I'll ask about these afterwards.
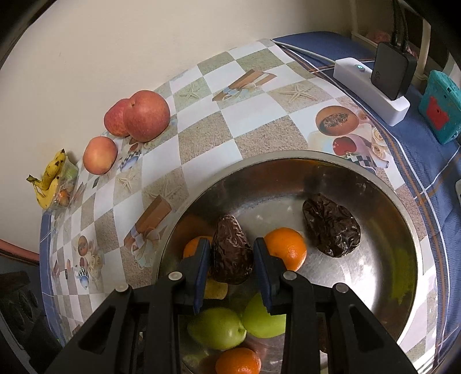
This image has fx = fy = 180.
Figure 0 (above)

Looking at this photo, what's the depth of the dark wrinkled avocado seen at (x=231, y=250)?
Depth: 11.5cm.
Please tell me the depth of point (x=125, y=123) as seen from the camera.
The camera is 21.1cm from point (x=125, y=123).
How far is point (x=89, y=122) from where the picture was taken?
30.0cm.
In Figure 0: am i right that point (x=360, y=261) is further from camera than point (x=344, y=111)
no
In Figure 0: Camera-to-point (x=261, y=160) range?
Maybe 13.8cm.
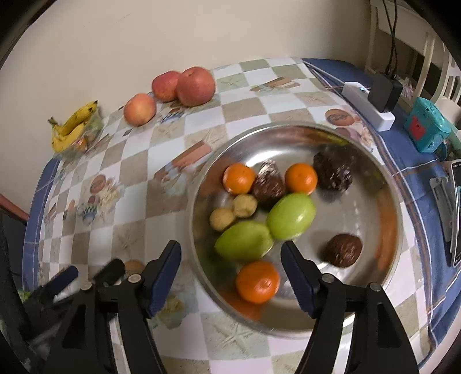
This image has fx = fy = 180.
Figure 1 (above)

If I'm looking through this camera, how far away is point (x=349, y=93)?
Looks like 23.3cm.
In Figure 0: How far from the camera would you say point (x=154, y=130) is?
22.3cm from the camera.
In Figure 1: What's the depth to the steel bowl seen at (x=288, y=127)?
19.6cm, roughly.
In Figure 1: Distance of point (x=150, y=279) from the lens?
Somewhere near 7.2cm.
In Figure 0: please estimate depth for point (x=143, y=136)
It's roughly 22.5cm from the lens.
